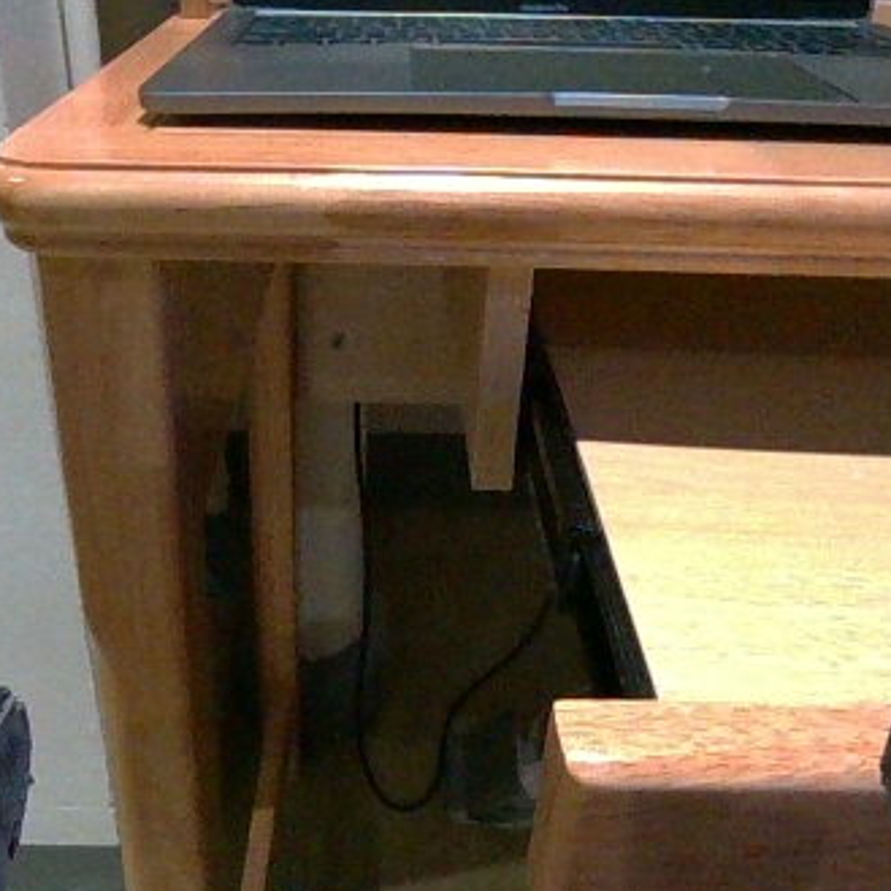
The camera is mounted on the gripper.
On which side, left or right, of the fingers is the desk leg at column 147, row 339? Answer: Left
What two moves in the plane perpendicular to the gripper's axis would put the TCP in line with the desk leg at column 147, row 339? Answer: Left by 0.073 m / down by 0.051 m
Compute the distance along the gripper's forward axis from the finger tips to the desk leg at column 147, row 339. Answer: 0.236 m
